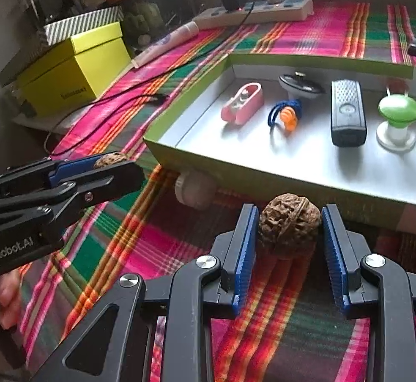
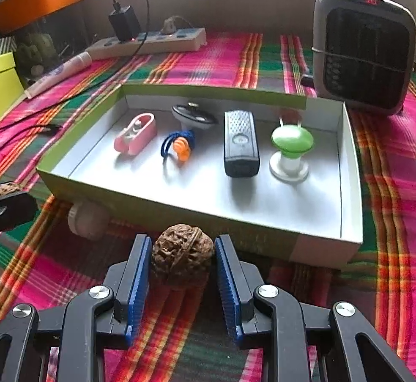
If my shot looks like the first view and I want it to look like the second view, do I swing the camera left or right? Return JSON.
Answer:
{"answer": "right"}
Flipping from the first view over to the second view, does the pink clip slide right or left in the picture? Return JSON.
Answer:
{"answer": "left"}
